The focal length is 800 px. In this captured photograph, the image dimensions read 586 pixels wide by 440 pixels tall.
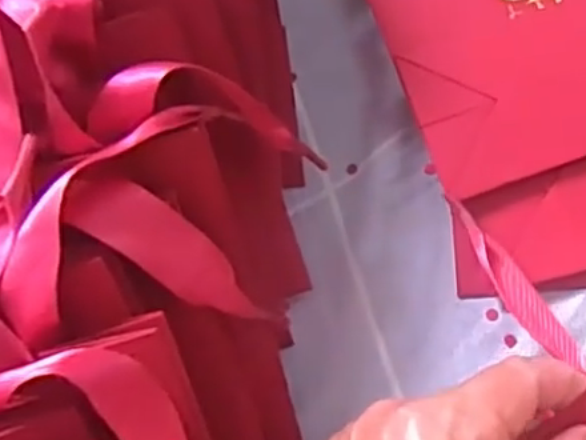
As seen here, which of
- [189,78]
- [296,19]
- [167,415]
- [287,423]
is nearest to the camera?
[167,415]

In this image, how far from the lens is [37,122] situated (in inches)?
10.51

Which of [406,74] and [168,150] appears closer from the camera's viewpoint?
[168,150]

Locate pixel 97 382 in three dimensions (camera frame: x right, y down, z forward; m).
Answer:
(-0.049, 0.042, 0.227)

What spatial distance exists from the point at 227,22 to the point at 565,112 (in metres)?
0.139

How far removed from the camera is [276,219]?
12.43 inches

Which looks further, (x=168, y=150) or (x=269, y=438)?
(x=269, y=438)

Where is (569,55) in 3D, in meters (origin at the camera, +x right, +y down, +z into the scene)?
(0.117, -0.070, 0.321)

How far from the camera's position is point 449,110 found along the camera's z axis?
0.320 m

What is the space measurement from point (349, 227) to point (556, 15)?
13.0cm

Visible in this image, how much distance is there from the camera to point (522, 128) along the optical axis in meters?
0.314

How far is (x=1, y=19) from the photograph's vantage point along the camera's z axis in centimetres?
25.8

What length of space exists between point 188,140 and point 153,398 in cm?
7.9

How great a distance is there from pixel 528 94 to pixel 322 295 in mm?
119

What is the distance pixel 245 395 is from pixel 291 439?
0.102 ft

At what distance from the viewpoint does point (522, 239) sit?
0.310 meters

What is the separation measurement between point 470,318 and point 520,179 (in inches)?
2.34

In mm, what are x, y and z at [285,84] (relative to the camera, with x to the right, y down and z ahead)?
(-3, -57, 338)

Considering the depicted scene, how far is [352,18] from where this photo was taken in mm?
385

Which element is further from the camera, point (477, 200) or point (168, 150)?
point (477, 200)

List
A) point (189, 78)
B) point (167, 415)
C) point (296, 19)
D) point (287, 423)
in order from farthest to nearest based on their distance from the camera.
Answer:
point (296, 19)
point (287, 423)
point (189, 78)
point (167, 415)

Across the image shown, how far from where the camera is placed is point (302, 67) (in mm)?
379

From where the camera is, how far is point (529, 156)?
0.312m
